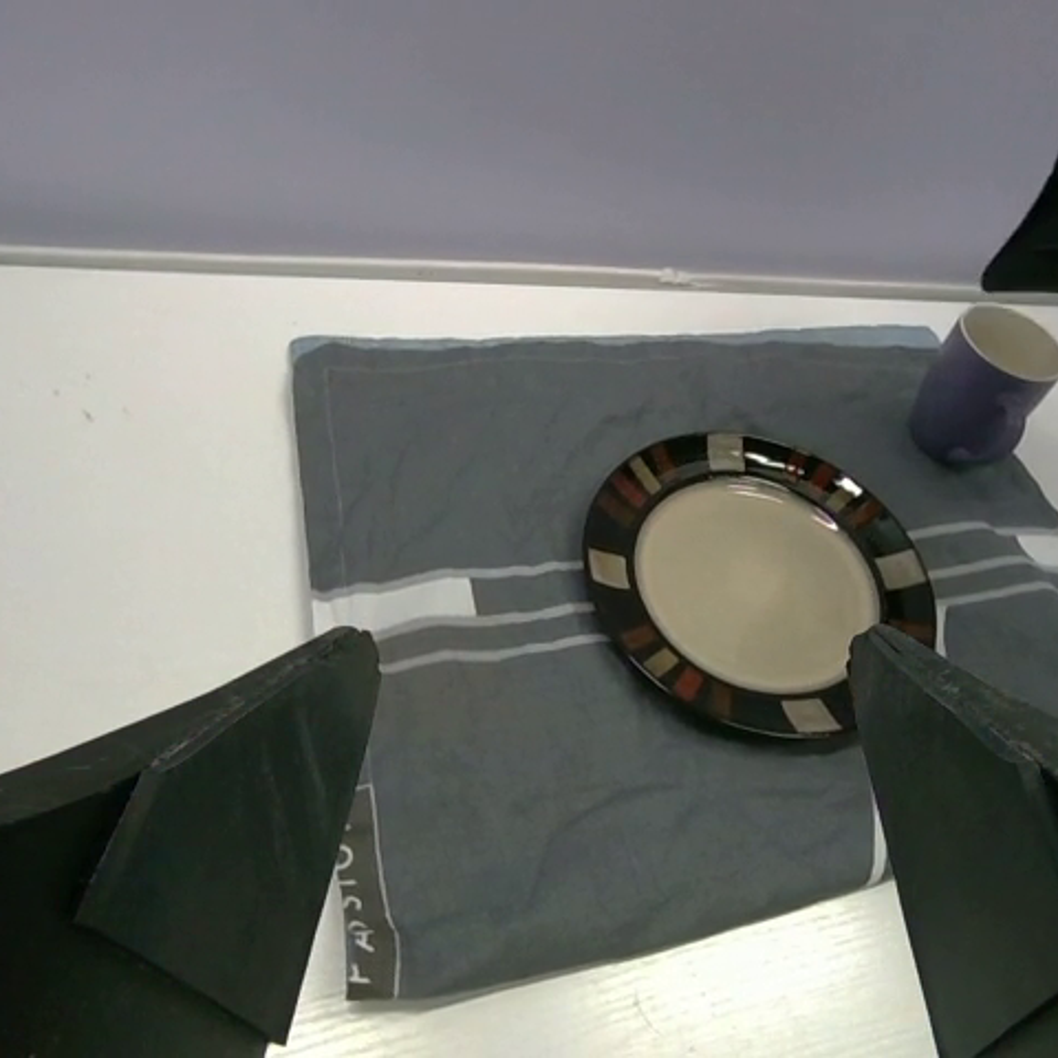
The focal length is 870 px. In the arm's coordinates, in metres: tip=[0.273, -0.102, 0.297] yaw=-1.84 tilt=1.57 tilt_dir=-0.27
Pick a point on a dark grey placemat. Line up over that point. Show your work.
Dark grey placemat: at (549, 825)
Spot straight below the gripper: (482, 994)
Gap right in the image ≈ 0.023 m
Gap up in the image ≈ 0.075 m
Image right, in the arm's axes = (cos(yaw), sin(yaw)) = (cos(-1.84), sin(-1.84)) = (-0.266, -0.964)
Image up, in the arm's axes = (-sin(yaw), cos(yaw)) = (0.964, -0.266)
Move = gap right × image right + gap up × image up = 0.023 × (-0.266, -0.964) + 0.075 × (0.964, -0.266) = (0.066, -0.042) m
New position = tip + move = (0.273, -0.102) + (0.066, -0.042) = (0.339, -0.144) m
Length of the move = √(0.066² + (-0.042)²) = 0.078 m
Lined up before the move (within 0.02 m)? 0.078 ≥ 0.02, so no
